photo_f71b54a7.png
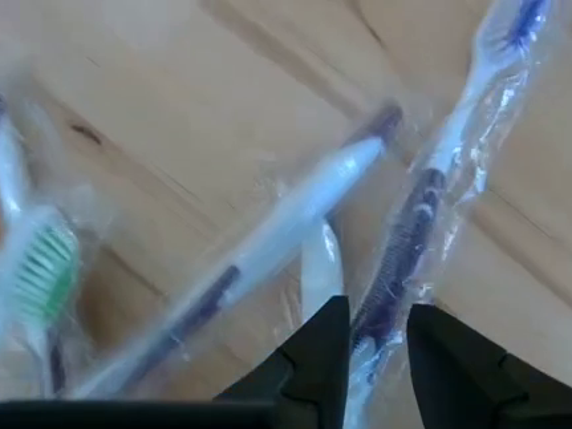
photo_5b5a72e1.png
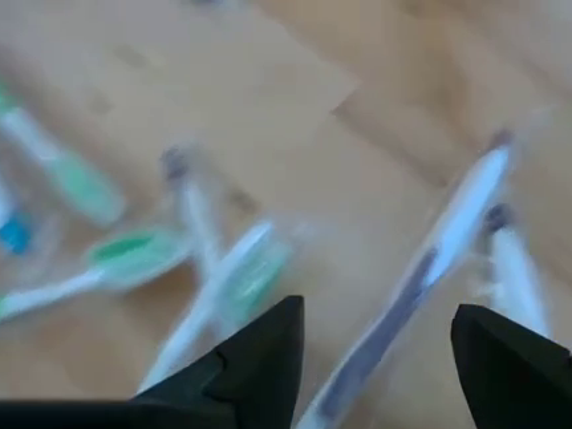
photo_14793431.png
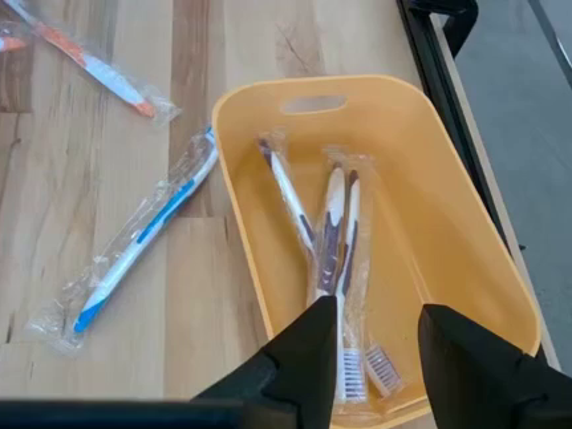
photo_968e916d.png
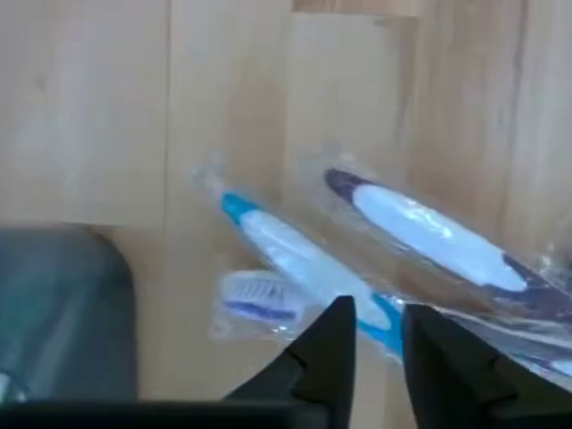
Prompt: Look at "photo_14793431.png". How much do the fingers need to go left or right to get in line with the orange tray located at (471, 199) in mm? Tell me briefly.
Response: Probably 71 mm right.

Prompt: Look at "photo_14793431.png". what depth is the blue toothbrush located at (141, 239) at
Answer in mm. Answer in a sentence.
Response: The depth is 276 mm.

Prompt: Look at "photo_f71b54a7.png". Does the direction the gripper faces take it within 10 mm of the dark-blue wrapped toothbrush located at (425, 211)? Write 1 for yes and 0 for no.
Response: 0

